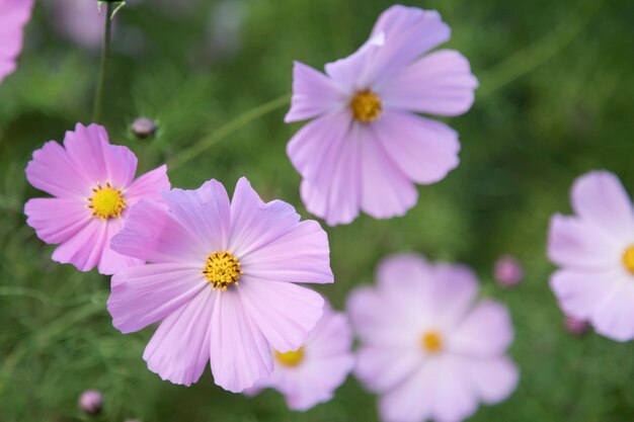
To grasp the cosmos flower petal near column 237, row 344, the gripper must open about 0.018m.
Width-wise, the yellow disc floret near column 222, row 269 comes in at 0.012m.
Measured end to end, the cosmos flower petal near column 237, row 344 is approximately 0.033m.
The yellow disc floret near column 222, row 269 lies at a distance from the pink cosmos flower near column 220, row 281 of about 0.005m.
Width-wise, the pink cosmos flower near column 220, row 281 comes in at 0.073m.
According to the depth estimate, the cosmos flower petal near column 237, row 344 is 0.363m from the camera.
